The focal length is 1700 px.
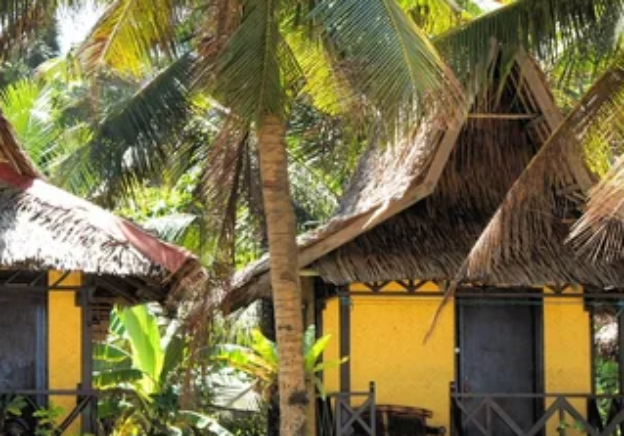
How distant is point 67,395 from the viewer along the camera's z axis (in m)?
14.9

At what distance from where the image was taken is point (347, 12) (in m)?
11.1

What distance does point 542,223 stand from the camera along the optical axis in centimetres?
1489

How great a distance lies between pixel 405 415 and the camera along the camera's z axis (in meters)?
15.4

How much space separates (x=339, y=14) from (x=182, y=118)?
608 cm

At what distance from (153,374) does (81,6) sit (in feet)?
15.0

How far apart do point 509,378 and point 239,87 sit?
4.97 m

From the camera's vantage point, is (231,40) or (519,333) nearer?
(231,40)

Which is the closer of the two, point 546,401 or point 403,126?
point 403,126

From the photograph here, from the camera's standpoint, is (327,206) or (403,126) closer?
(403,126)

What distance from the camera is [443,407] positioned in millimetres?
15886

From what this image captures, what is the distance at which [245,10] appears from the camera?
1238 centimetres

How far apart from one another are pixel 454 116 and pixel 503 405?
3.10 m

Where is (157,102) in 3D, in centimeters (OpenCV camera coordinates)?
(-155, -116, 1695)

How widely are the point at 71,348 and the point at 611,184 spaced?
5983 millimetres

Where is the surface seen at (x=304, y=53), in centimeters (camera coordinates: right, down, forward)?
(-6, -130, 1341)

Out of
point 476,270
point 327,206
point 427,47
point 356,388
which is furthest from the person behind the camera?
point 327,206

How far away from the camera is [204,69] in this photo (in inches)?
534

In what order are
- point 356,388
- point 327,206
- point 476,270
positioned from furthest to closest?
point 327,206, point 356,388, point 476,270

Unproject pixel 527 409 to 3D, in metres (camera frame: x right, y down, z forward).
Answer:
(2.00, 1.78, 15.90)

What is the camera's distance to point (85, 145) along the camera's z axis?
56.9 feet

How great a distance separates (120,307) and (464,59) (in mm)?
5251

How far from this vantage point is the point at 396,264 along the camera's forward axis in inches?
573
